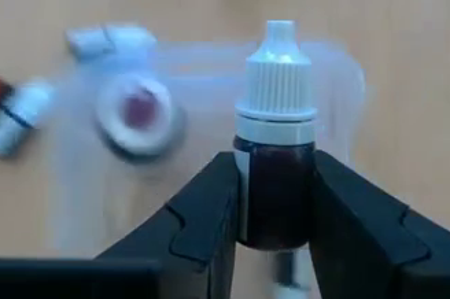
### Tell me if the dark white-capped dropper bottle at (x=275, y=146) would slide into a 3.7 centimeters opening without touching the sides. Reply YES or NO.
YES

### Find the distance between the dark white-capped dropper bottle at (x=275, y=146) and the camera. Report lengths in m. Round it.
Roughly 0.09 meters from the viewpoint.

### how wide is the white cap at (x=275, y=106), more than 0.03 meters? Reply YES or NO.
NO

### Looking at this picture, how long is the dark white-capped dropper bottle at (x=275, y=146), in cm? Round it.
Around 5 centimeters long.

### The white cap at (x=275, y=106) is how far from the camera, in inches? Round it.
Depth: 4 inches.

